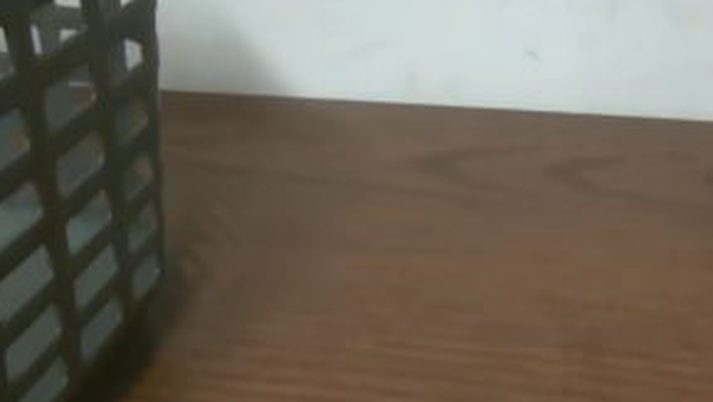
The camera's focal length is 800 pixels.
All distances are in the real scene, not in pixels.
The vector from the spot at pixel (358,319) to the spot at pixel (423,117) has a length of 9.8 inches.
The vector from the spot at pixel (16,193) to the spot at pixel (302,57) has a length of 15.0 inches.
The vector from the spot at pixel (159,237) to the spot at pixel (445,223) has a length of 7.1 inches.
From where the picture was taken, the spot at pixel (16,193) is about 10.7 inches away.
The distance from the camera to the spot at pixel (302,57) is 24.9 inches.
